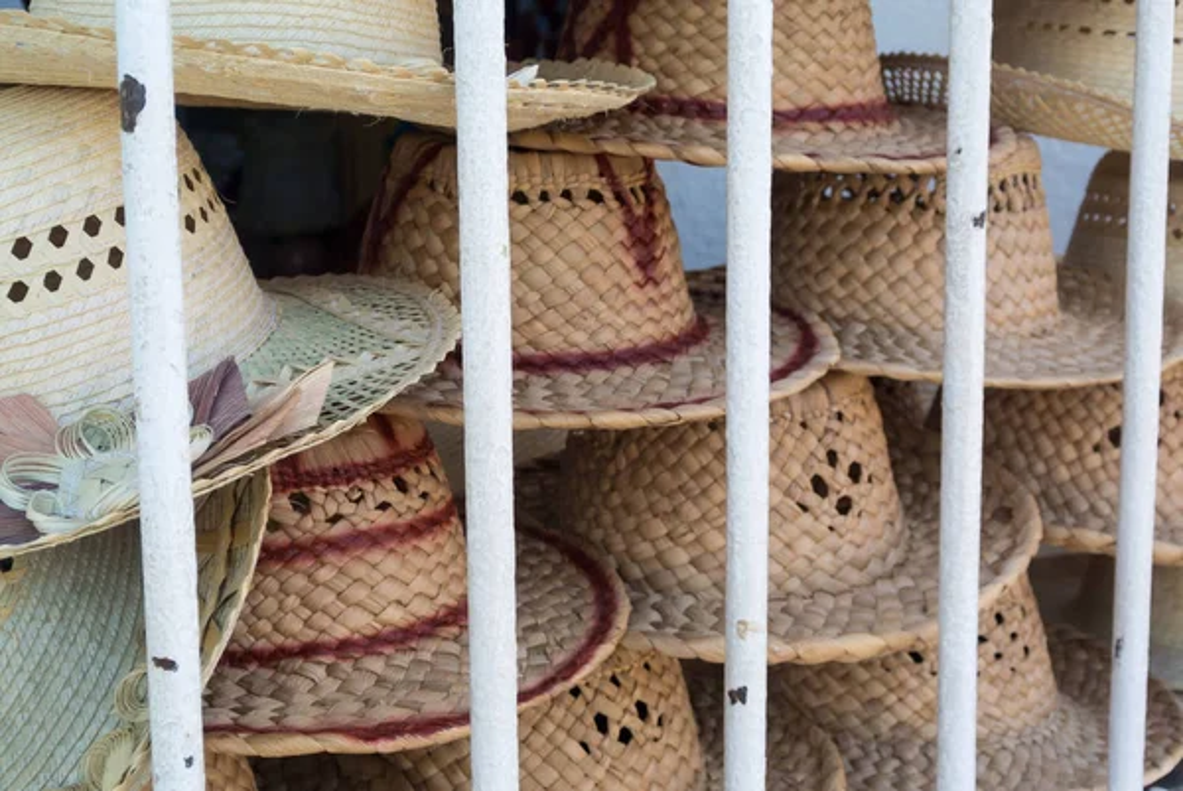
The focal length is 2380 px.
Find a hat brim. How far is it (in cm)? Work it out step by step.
Position in the image: (643, 379)
Edges: (391, 411), (836, 344)
Span in pixels = sqrt((836 - 391)^2 + (411 - 344)^2) = 450 px
Physical span: about 27.8 cm
Depth = focal length * physical span / span in pixels = 2380 * 27.8 / 450 = 147.0 cm
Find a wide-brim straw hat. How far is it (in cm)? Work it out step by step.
Position in the image: (813, 527)
Edges: (521, 503), (1038, 543)
Span in pixels = sqrt((1038 - 521)^2 + (543 - 503)^2) = 519 px
Physical span: about 34.5 cm
Depth = focal length * physical span / span in pixels = 2380 * 34.5 / 519 = 158.2 cm
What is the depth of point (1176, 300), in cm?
182.4
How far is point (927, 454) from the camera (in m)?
1.79
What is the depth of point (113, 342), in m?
1.23
